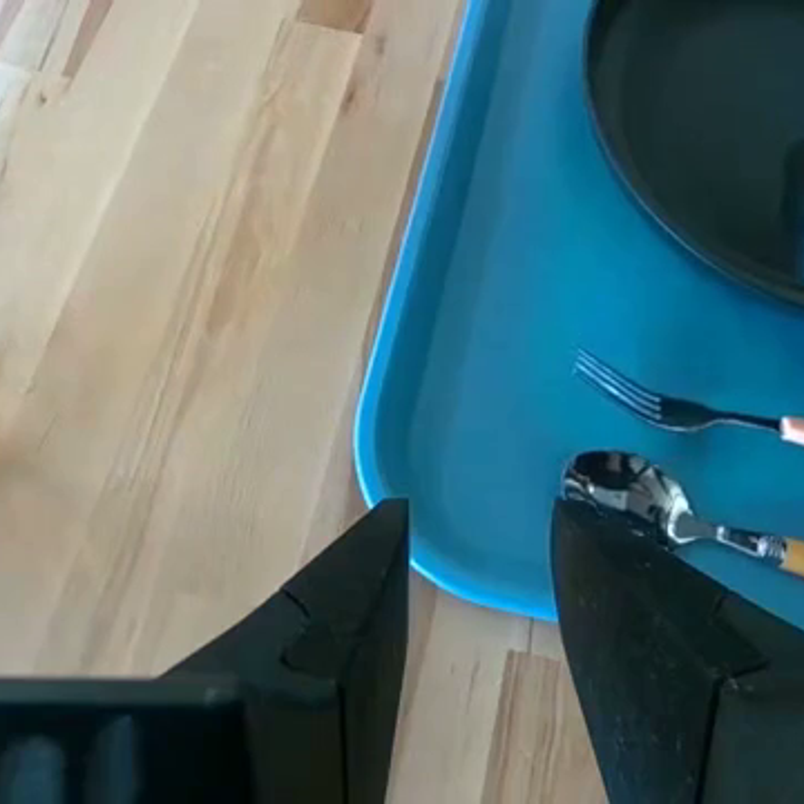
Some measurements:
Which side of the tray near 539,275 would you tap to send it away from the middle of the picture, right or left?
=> Left.
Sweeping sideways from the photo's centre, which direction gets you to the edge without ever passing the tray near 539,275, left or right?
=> Left.
